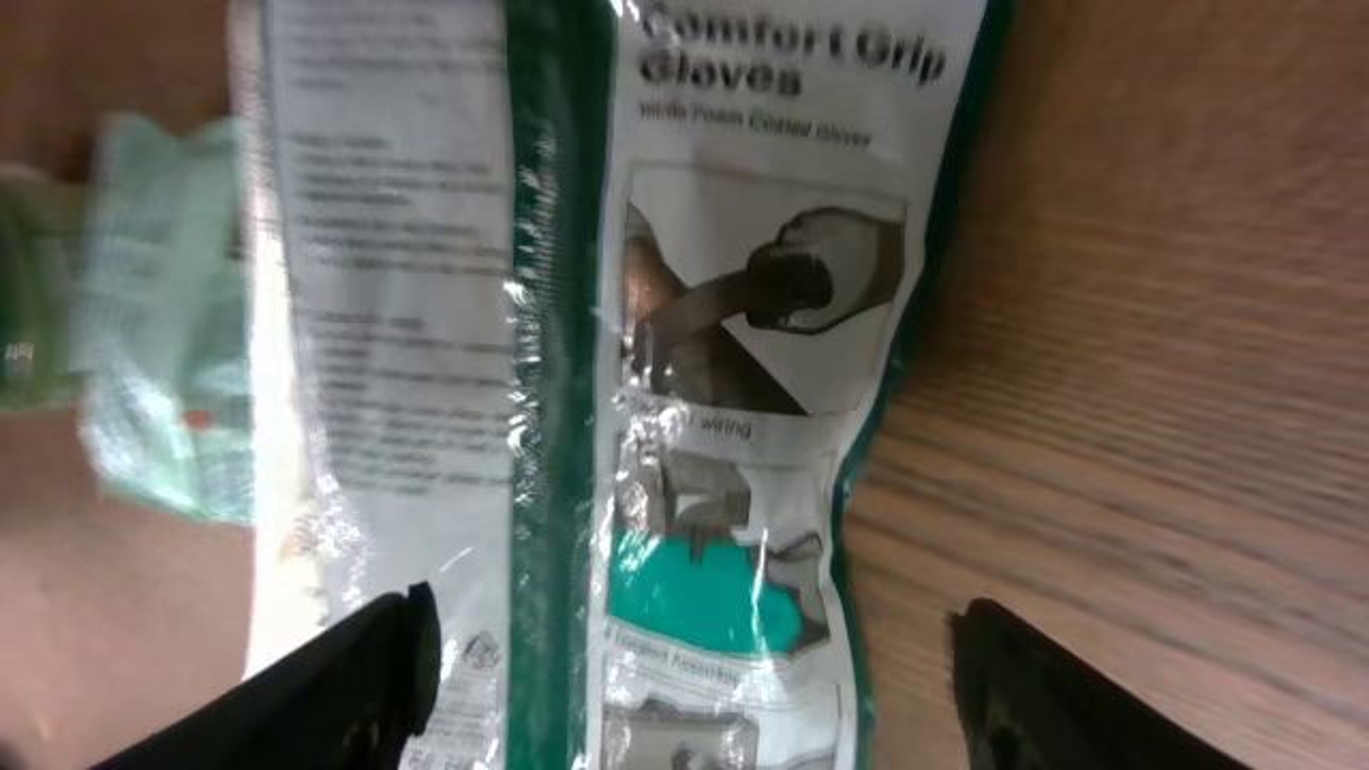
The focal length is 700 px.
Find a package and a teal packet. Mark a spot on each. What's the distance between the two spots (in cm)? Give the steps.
Package: pixel (159, 343), depth ≈ 18.3 cm
Teal packet: pixel (743, 131), depth ≈ 11.5 cm
Difference in the image plane ≈ 15.2 cm
Depth difference = 18.3 - 11.5 = 6.8 cm
Total distance = √(difference in the image plane² + depth difference²) = √(15.2² + 6.8²) = 16.7 cm
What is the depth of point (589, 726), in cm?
14.6
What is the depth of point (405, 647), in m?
0.09
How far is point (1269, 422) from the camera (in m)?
0.12
